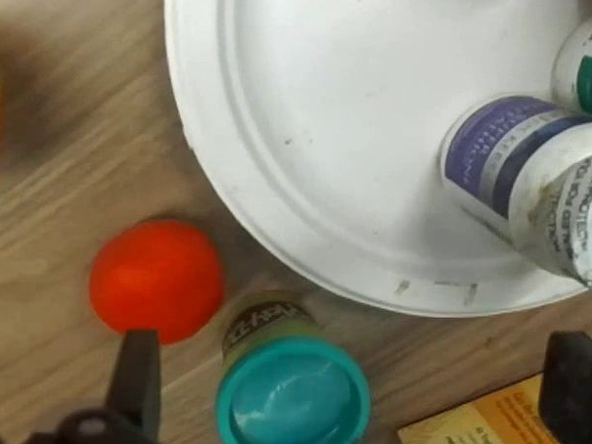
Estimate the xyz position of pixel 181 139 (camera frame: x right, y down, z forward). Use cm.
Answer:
(-4.0, -2.9, 25.0)

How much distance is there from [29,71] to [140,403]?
151 millimetres

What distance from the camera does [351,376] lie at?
0.23m

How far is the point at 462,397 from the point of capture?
1.009 feet

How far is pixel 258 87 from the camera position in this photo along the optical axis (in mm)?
243

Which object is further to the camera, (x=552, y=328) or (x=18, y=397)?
(x=552, y=328)

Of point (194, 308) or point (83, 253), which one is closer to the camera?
point (194, 308)

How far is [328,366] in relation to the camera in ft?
0.76

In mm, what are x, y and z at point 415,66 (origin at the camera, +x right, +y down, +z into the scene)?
(40, -53, 256)

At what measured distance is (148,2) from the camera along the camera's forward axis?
0.23 meters

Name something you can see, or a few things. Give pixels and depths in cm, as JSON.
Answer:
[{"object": "teal-lidded tub", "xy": [293, 403], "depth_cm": 23.3}]

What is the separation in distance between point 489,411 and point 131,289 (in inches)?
6.33

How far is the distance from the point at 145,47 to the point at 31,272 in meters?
0.09

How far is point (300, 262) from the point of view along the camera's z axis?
25.1cm

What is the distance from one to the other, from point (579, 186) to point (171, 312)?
0.399 feet

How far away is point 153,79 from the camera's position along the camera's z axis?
24.2cm

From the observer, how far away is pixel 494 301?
0.890ft
